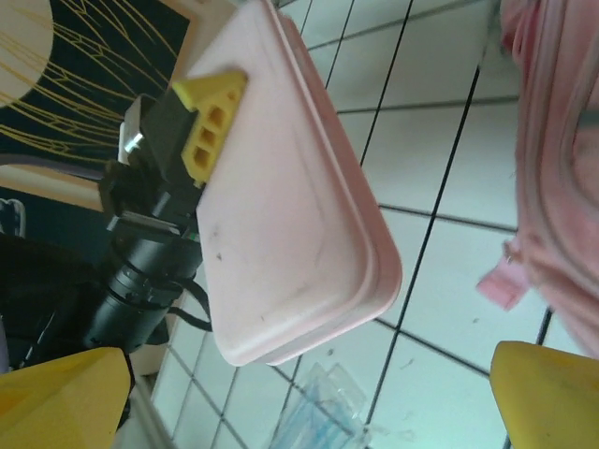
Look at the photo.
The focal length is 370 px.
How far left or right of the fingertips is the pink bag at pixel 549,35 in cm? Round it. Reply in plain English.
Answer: Maybe 12 centimetres to the right.
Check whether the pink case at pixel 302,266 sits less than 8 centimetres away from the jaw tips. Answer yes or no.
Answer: yes
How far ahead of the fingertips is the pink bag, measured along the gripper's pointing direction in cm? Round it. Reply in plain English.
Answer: 14 centimetres more.
